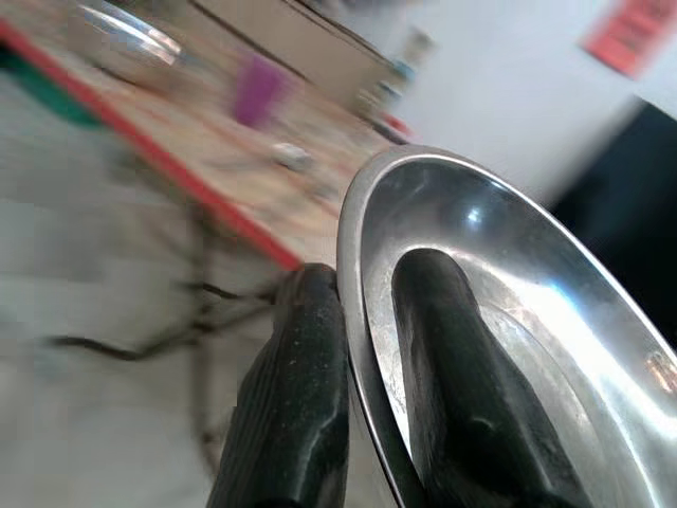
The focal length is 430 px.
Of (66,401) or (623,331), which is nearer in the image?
(623,331)

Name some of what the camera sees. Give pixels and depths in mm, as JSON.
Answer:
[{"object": "plate", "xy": [497, 307], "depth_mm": 186}]

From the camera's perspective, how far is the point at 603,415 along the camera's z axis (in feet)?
0.589

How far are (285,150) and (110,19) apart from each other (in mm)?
270

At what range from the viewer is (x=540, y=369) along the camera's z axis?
0.586ft

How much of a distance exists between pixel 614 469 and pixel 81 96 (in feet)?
1.686

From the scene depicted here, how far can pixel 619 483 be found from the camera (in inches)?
6.19

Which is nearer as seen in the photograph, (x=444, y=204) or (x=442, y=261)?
(x=442, y=261)

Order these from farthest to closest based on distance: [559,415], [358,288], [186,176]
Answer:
[186,176] > [559,415] > [358,288]

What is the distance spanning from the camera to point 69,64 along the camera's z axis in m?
0.462

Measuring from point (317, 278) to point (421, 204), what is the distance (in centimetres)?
8.8

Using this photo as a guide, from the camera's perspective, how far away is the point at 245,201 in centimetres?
43.2

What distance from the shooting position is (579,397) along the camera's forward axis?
181mm

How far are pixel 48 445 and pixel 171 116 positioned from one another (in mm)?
714

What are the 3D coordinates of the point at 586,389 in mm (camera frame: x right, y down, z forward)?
(107, 60, 185)

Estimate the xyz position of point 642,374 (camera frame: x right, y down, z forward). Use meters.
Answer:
(0.135, 0.054, 0.190)

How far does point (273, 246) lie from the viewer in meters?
0.395

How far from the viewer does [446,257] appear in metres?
0.094
